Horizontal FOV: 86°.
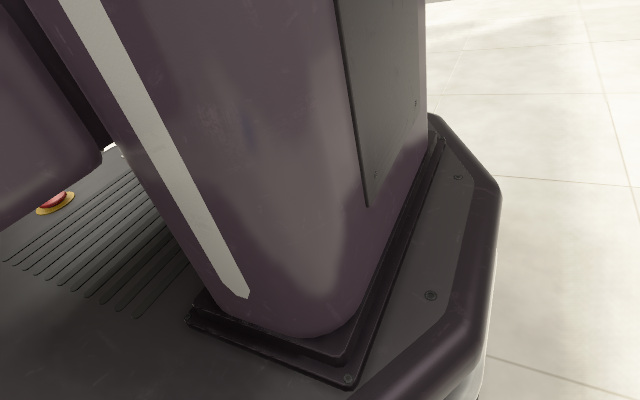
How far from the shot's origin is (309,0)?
125 mm

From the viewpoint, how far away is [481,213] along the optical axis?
28.9cm

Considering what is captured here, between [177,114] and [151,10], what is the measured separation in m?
0.034

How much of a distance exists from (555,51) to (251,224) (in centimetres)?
137.7

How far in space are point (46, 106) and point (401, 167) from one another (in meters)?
0.215

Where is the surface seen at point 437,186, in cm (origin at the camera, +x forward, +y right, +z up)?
(32.6, 11.0, 1.3)

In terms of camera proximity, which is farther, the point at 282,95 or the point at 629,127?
the point at 629,127

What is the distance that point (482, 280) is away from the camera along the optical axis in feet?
0.797

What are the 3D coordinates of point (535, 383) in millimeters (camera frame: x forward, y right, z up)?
(410, 254, -216)

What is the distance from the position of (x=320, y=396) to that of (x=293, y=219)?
0.376 feet

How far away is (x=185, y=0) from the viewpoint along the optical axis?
0.329 ft

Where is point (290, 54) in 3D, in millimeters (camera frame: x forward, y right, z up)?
(121, -10, 51)

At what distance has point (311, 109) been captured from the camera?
5.41 inches

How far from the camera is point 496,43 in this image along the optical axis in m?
1.316

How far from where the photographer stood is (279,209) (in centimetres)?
14.9

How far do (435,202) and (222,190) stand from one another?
0.218 metres

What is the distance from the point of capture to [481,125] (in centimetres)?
88.1

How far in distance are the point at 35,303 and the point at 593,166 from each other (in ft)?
2.910

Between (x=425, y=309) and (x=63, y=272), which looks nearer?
(x=425, y=309)

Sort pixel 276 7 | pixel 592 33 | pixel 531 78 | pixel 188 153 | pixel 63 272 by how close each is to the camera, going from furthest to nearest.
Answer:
pixel 592 33
pixel 531 78
pixel 63 272
pixel 188 153
pixel 276 7

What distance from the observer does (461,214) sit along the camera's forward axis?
0.955 ft

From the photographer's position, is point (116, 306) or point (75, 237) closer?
point (116, 306)

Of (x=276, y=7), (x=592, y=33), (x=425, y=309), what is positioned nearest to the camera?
(x=276, y=7)
